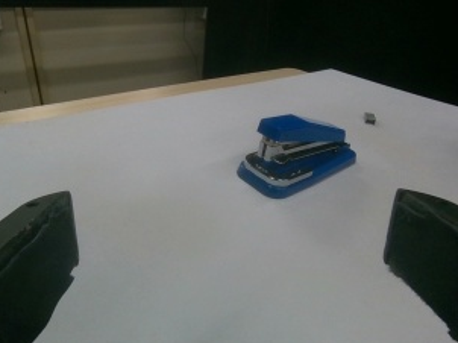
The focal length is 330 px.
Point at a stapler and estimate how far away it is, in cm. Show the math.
Pixel: (302, 154)
Opposite edges: (240, 175), (335, 128)
Apparent span = √((335 - 240)² + (175 - 128)²) = 106 px
Physical span ≈ 10.7 cm
Depth = focal length · physical span / apparent span = 330 · 10.7 / 106 = 33.3 cm
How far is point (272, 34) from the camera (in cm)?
126.7
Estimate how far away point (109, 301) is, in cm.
19.3
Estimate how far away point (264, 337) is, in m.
0.181
